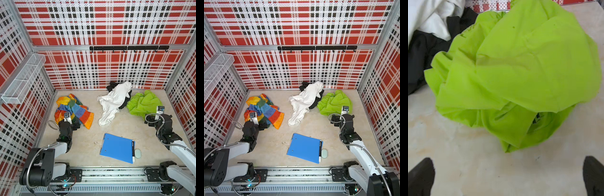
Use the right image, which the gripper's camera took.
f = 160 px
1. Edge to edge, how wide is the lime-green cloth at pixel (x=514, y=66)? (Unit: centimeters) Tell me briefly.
It measures about 24.0 centimeters.
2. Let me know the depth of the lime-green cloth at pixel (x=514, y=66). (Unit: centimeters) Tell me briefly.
Roughly 19.3 centimeters.
